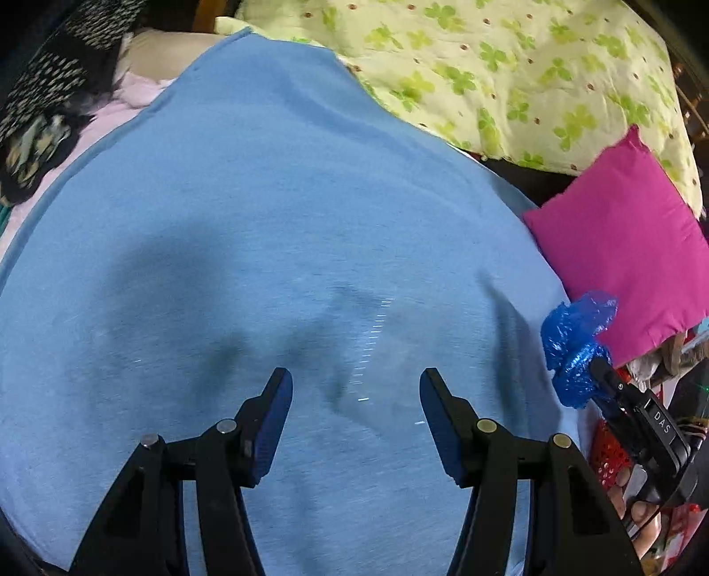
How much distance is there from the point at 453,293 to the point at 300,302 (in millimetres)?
149

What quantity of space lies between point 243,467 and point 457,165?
0.533 m

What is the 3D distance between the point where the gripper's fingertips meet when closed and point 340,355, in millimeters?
48

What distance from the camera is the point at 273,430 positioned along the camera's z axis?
0.085 m

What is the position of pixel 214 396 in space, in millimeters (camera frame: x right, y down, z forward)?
(-79, 53, 133)

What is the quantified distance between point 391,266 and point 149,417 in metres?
0.216

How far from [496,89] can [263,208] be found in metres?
0.838

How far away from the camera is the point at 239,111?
27.4cm

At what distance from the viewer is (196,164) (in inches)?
8.15

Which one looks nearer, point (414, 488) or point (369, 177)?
point (414, 488)

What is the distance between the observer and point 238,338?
15.5 centimetres

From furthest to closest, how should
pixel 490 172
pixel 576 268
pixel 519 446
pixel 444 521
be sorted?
pixel 490 172 > pixel 576 268 > pixel 444 521 > pixel 519 446

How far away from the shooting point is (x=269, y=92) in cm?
29.8

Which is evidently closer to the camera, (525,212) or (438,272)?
(438,272)

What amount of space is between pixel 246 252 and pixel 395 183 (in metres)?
0.210

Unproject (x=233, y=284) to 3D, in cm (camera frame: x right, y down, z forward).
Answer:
(-8.0, -1.3, 17.1)

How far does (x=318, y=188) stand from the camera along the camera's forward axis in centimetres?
25.2

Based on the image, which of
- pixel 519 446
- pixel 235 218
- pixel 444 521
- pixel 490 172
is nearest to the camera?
pixel 519 446

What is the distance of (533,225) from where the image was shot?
463 millimetres

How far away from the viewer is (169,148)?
0.204 metres

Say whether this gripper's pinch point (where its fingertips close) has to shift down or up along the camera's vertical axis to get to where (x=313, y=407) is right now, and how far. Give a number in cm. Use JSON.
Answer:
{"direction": "down", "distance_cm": 2.8}

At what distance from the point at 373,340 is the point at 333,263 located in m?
0.068

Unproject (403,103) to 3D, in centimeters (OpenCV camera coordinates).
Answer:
(12.5, -50.3, 54.1)

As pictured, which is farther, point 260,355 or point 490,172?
point 490,172

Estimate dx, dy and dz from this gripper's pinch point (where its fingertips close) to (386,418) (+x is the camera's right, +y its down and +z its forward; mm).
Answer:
(22, 42, 38)

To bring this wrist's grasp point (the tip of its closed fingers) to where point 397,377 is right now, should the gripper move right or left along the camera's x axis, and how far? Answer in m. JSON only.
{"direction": "right", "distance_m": 0.031}

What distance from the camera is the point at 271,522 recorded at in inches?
4.32
